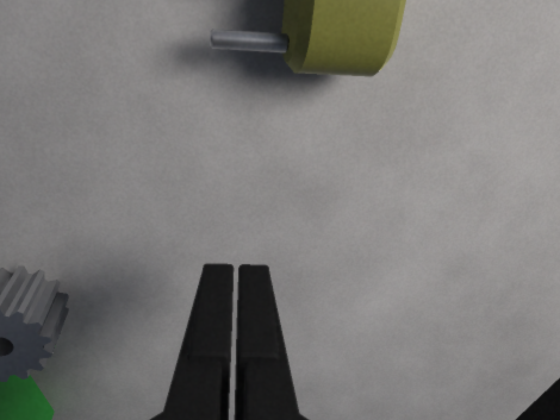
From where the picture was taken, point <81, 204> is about 12 cm away.
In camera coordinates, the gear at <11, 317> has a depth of 11 cm.
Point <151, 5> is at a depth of 10 cm.
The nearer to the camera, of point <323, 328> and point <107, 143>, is point <107, 143>.
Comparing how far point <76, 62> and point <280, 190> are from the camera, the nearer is point <76, 62>.
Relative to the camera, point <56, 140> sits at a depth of 11 cm.
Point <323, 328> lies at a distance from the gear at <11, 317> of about 10 cm.
